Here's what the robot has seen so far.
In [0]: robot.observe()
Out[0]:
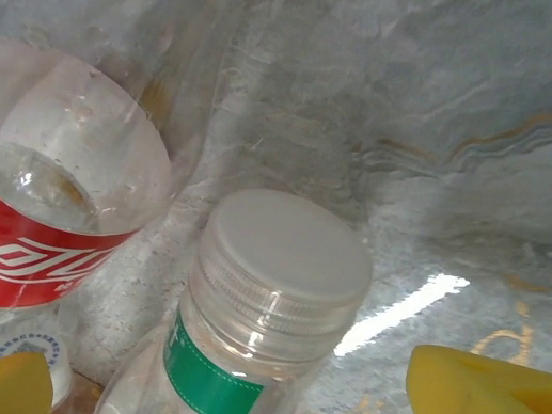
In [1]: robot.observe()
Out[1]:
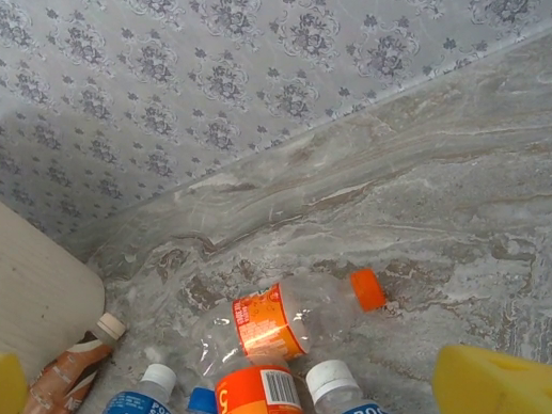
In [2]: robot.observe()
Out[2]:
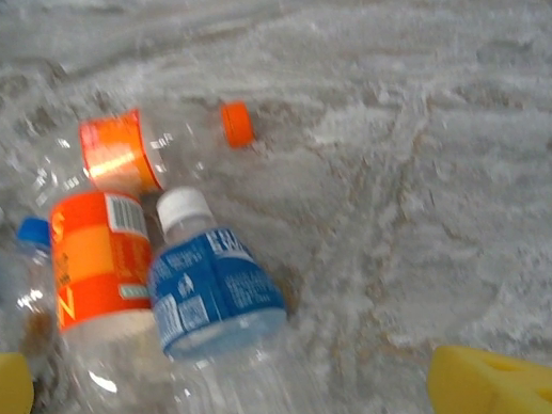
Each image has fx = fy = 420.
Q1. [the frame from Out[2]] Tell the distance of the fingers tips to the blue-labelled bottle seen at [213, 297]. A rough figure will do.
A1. 99 millimeters.

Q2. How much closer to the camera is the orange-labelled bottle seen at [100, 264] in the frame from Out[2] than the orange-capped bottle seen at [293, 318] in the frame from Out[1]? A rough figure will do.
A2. 84 millimeters.

